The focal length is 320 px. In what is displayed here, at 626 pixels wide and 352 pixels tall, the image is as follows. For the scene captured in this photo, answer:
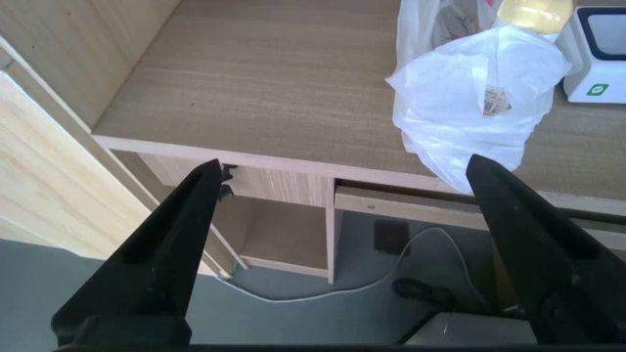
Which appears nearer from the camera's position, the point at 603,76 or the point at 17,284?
the point at 603,76

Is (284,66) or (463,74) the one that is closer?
(463,74)

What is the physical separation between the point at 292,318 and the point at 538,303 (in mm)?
875

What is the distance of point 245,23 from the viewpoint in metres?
0.493

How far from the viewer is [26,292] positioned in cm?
93.9

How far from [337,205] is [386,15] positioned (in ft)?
0.997

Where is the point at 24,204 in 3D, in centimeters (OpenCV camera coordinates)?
(-54.6, 4.4, 60.4)

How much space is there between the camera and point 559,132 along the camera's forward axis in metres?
0.354

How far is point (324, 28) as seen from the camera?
478 mm

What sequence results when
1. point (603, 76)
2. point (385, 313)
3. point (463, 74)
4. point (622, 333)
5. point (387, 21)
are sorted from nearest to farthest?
point (622, 333), point (463, 74), point (603, 76), point (387, 21), point (385, 313)

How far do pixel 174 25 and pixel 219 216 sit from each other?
15.22 inches

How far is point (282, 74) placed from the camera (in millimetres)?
429

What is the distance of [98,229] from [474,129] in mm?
723

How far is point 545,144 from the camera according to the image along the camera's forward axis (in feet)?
1.131

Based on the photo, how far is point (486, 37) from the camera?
0.226 meters

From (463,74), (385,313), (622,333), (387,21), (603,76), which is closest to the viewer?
(622,333)

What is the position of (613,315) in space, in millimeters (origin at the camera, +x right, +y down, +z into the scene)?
(62, 27, 64)

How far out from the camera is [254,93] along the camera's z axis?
0.414 metres

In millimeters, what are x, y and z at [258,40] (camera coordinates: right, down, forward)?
(-77, -208, 470)

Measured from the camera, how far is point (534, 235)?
0.086 metres

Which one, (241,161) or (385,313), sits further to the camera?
(385,313)

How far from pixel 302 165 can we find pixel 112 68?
28.5 centimetres

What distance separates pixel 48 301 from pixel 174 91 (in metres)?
0.901
